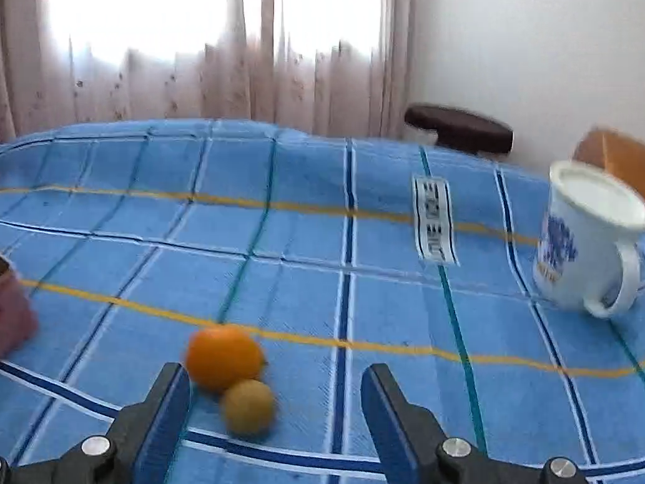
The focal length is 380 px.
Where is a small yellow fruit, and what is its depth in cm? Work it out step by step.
Location: (247, 406)
Edges: (223, 419), (275, 399)
Size in the image = √((275 − 223)² + (419 − 399)²) = 56 px
Actual size ≈ 2.6 cm
Distance = focal length × actual size ÷ size in the image = 380 × 2.6 ÷ 56 = 17.6 cm
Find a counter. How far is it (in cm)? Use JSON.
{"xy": [330, 248], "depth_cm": 30.5}
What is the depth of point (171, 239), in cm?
31.6
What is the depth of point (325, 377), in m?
0.199
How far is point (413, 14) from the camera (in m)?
1.885
